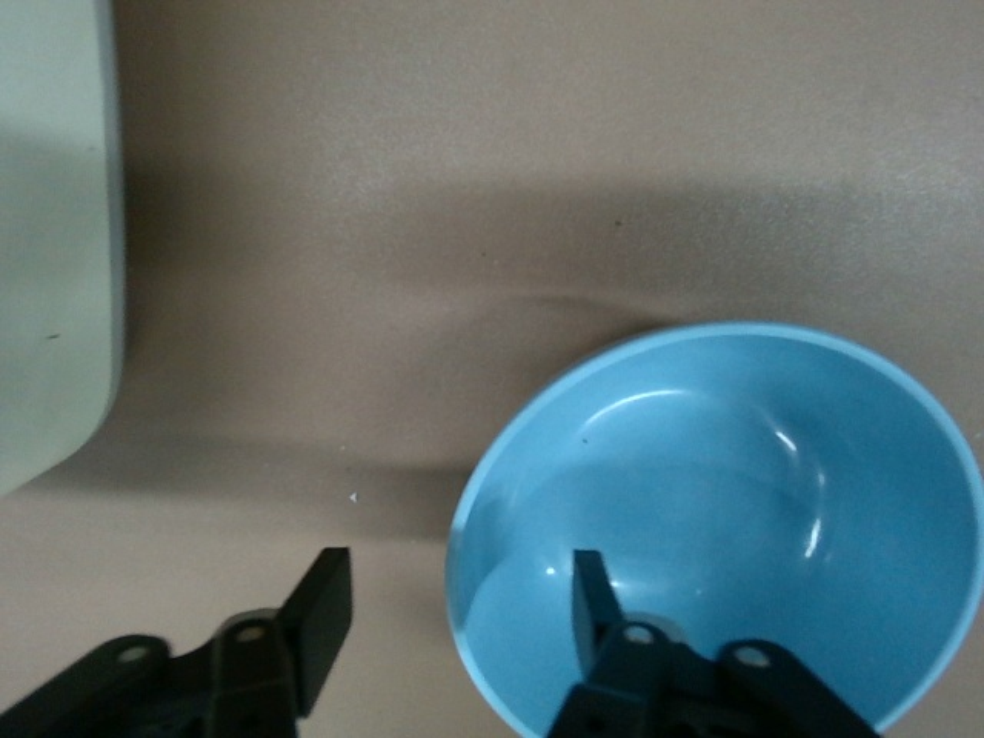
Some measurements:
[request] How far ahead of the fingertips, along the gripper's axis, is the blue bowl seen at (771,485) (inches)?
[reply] Approx. 1.2in.
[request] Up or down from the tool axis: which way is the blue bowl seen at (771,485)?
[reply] You'd move up.
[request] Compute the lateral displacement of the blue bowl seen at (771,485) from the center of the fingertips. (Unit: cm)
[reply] My estimate is 9.9cm right.
